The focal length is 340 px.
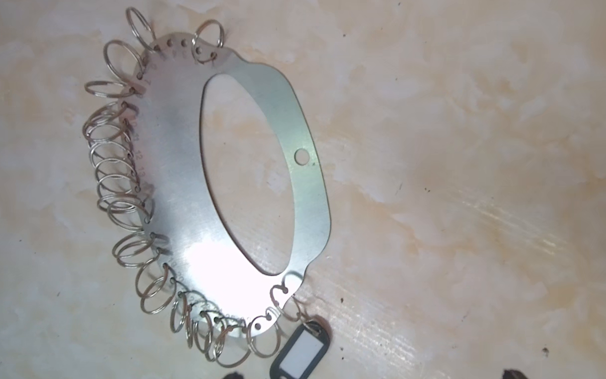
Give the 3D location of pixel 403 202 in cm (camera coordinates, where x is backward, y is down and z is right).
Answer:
(-17.9, 0.7, 5.7)

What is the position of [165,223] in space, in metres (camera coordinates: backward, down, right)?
(-0.232, 0.020, -0.083)

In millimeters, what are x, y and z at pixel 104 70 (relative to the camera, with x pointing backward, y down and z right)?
(-239, -69, -118)

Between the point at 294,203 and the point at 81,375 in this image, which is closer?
the point at 294,203

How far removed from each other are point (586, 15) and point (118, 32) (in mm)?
263

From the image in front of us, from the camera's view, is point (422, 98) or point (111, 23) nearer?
point (422, 98)

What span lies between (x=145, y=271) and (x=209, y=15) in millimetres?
154

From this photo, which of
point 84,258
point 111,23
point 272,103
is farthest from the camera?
point 84,258

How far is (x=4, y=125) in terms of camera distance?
0.883 ft

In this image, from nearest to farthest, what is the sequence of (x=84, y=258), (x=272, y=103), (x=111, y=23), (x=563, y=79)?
(x=563, y=79) → (x=272, y=103) → (x=111, y=23) → (x=84, y=258)

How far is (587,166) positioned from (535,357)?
0.100 m

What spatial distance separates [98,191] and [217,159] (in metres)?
0.086

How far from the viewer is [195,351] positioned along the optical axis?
23.2cm

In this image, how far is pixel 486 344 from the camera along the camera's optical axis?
0.167 m

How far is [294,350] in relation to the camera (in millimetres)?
206

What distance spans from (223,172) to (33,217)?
14.2 centimetres

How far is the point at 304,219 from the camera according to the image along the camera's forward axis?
20.0cm

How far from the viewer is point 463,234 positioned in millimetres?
168

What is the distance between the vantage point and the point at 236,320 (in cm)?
22.0

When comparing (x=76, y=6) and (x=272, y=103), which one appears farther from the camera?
(x=76, y=6)

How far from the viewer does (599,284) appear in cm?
14.5

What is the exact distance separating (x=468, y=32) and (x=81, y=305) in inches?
11.47

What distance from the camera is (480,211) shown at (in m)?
0.165
